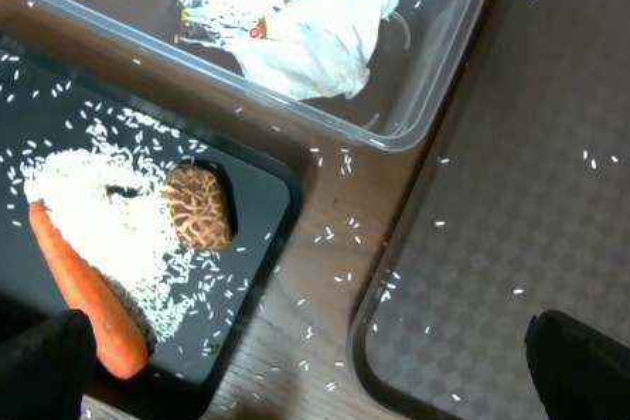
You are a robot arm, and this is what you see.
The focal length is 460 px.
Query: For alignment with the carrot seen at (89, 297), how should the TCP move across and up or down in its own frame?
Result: left 6.0 inches, down 5.5 inches
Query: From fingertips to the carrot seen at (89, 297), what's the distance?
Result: 10.6 inches
